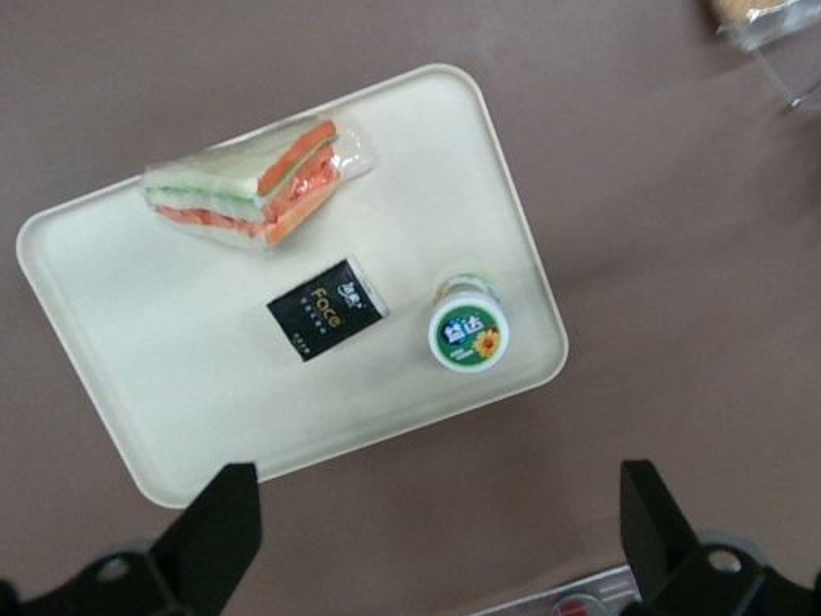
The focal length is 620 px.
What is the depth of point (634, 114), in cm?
47.4
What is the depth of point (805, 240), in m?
0.50
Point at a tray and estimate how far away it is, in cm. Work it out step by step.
Position in the image: (207, 399)
Edge pixels: (77, 373), (524, 211)
Apparent size = sqrt((524 - 77)^2 + (373 - 211)^2) = 475 px
Actual size: about 38.7 cm
Depth = focal length * actual size / apparent size = 620 * 38.7 / 475 = 50.5 cm
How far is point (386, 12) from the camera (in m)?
0.46
